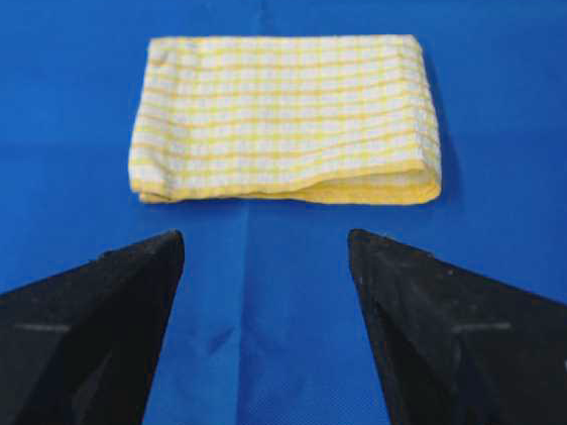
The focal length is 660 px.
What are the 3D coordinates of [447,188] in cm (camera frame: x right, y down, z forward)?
(9.3, -1.4, 37.6)

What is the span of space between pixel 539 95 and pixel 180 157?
23.2 cm

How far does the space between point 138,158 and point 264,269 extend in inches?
3.92

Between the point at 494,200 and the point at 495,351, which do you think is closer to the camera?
the point at 495,351

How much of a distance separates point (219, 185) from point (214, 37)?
12.9 centimetres

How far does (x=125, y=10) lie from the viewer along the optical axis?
19.99 inches

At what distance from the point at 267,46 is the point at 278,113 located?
63 mm

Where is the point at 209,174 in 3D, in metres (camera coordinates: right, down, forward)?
(-0.043, -0.022, 0.380)

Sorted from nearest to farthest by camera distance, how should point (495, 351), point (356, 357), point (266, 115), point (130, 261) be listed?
1. point (495, 351)
2. point (130, 261)
3. point (356, 357)
4. point (266, 115)

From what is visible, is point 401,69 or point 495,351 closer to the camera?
point 495,351

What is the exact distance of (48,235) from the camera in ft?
1.199

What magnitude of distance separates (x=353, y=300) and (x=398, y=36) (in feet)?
0.659

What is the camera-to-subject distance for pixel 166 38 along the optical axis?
44.6 centimetres

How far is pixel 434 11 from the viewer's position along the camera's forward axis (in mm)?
490

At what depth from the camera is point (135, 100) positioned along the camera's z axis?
43.8 centimetres

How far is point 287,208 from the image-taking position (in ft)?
1.221

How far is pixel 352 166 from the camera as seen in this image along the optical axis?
0.371m

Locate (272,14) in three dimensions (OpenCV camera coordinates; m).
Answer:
(-0.008, -0.149, 0.497)

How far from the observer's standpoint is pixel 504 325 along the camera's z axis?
8.7cm

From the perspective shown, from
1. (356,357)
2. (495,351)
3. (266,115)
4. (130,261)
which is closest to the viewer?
(495,351)

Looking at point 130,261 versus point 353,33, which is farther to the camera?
point 353,33

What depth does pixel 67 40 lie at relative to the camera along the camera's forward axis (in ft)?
1.591

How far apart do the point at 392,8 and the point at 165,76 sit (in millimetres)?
184
